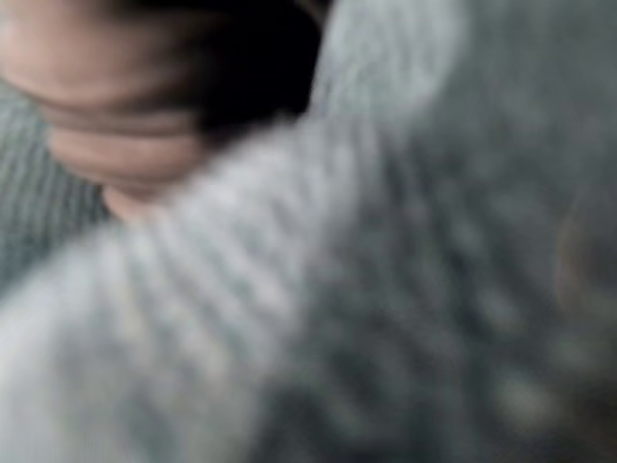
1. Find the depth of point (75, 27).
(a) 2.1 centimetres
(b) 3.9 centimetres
b
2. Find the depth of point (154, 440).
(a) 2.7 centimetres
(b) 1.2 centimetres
a
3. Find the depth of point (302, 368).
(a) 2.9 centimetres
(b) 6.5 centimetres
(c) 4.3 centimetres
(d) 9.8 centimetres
a
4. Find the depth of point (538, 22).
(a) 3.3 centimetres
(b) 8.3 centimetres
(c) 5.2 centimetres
a
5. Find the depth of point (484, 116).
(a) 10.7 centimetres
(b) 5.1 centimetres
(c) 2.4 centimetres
c
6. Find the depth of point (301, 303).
3.0 centimetres
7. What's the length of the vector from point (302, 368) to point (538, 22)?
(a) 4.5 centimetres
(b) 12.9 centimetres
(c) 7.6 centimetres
a
